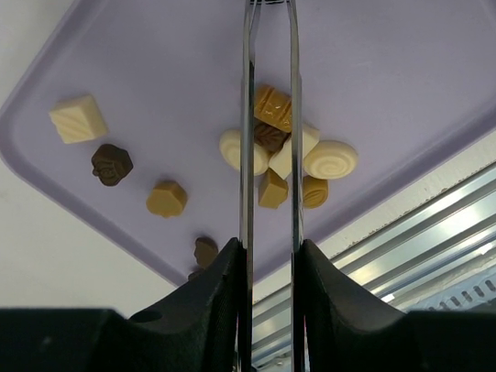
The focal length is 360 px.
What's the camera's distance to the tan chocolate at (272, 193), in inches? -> 9.7 inches
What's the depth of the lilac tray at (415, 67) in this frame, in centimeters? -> 21.8 centimeters
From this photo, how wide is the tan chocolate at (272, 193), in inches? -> 0.8 inches
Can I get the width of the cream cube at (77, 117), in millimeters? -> 29 millimeters
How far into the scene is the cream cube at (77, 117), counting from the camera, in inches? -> 8.9 inches
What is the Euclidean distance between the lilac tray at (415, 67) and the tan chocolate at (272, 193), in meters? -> 0.120 meters
